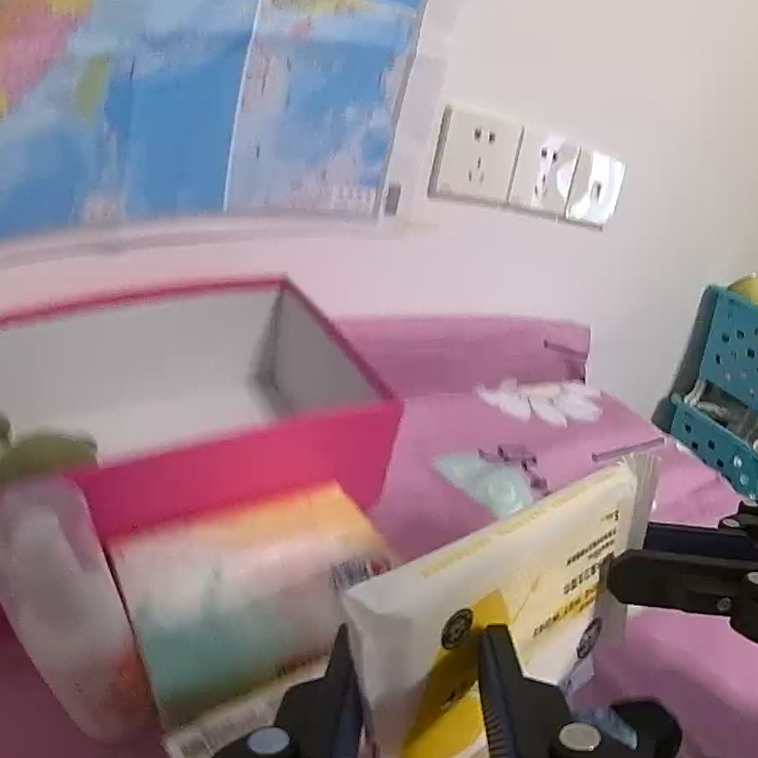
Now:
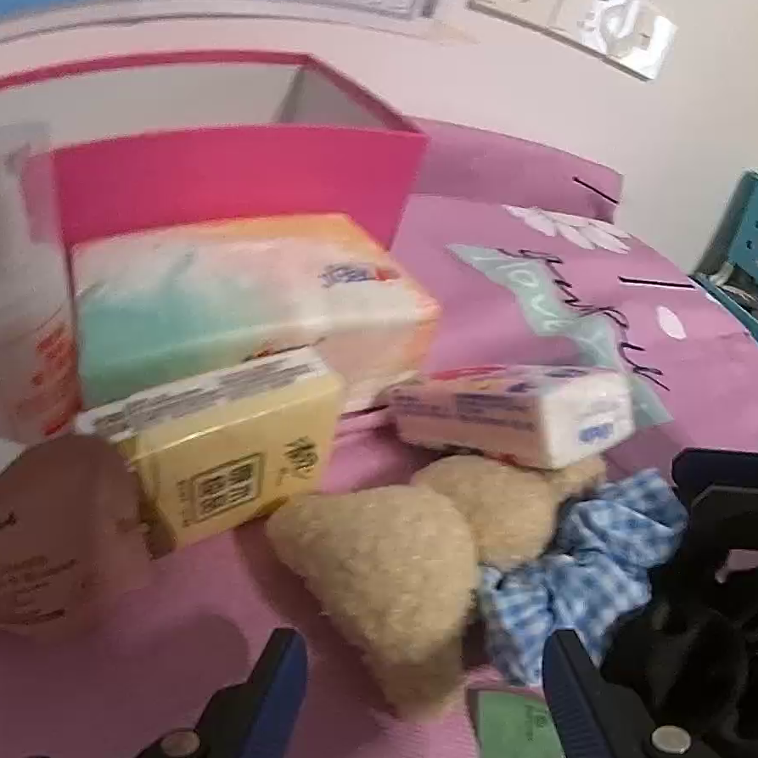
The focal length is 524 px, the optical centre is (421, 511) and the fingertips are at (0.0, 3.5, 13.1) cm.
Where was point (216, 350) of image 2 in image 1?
[257, 667]
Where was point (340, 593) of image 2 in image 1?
out of view
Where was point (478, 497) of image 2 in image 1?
out of view
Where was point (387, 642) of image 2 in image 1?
out of view
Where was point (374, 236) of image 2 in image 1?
[365, 509]
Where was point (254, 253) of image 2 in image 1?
[270, 563]
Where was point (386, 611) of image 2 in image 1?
out of view
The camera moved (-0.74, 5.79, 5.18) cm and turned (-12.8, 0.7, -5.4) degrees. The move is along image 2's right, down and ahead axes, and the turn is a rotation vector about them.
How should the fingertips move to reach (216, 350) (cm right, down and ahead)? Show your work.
Same point in image 1: (257, 667)
Lens distortion: too large to triangulate
Depth ≈ 14.0 cm
Right of the camera ≈ -6.0 cm
Down from the camera ≈ -4.7 cm
From the fingertips = (right, down, depth) - fingertips = (-6.0, -4.7, 14.0) - (0.0, 3.5, 13.1) = (-6.0, -8.2, 0.9) cm
Between the fingers? no
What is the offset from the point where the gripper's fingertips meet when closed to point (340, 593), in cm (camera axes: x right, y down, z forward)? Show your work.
Same point in image 1: out of view, so can't triangulate
Depth ≈ 13.1 cm
Right of the camera = (x - centre x) · depth / focal length = (340 - 421) · 13.1 / 524 = -2.0 cm
Down from the camera = (y - centre y) · depth / focal length = (593 - 511) · 13.1 / 524 = 2.1 cm
From the fingertips = (right, down, depth) - fingertips = (-2.0, 2.1, 13.1) - (0.0, 3.5, 13.1) = (-2.0, -1.4, 0.0) cm
Between the fingers? maybe
